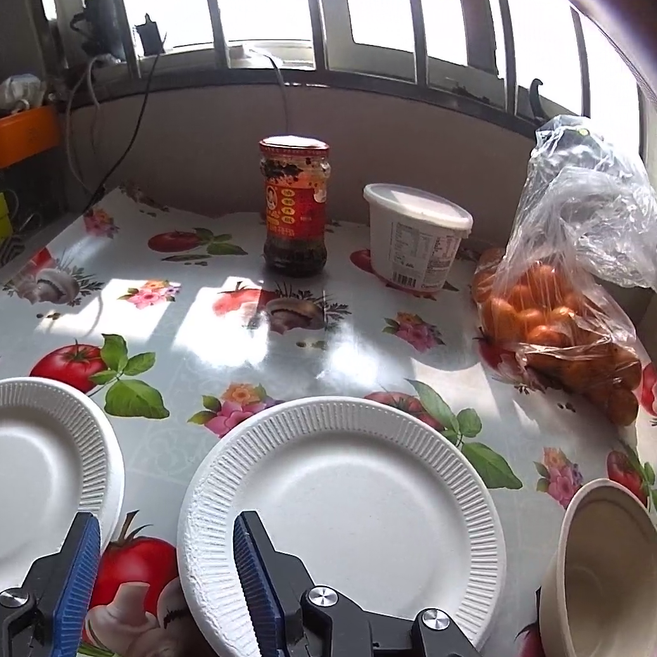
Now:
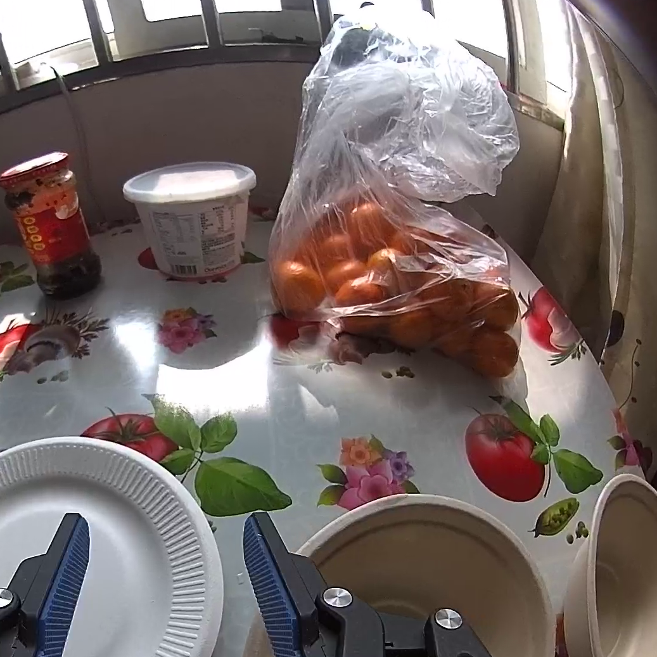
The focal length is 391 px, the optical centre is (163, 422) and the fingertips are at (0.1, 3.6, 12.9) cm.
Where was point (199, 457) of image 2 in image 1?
[460, 439]
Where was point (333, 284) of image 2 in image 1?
[528, 324]
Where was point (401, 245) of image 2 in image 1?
[574, 306]
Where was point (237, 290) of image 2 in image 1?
[448, 310]
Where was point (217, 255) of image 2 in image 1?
[434, 276]
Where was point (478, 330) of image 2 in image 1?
[616, 386]
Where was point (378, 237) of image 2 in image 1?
[557, 295]
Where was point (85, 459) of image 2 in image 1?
[384, 421]
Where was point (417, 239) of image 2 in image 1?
[585, 305]
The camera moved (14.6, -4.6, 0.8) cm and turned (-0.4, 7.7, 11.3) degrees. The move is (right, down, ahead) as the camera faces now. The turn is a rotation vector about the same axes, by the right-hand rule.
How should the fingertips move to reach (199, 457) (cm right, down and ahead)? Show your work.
In image 1: (460, 439)
Lens distortion: too large to triangulate
Estimated depth ≈ 21.9 cm
Right of the camera = (x - centre x) · depth / focal length = (199 - 163) · 21.9 / 391 = 2.0 cm
Down from the camera = (y - centre y) · depth / focal length = (457 - 422) · 21.9 / 391 = 2.0 cm
From the fingertips = (right, down, depth) - fingertips = (2.0, 2.0, 21.9) - (0.1, 3.6, 12.9) = (1.9, -1.6, 9.0) cm
Between the fingers? no
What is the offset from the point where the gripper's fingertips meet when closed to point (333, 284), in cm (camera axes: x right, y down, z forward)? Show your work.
In image 1: (528, 324)
Lens distortion: too large to triangulate
Estimated depth ≈ 25.2 cm
Right of the camera ≈ 12.4 cm
Down from the camera ≈ -10.1 cm
From the fingertips = (right, down, depth) - fingertips = (12.4, -10.1, 25.2) - (0.1, 3.6, 12.9) = (12.3, -13.7, 12.3) cm
Between the fingers? no
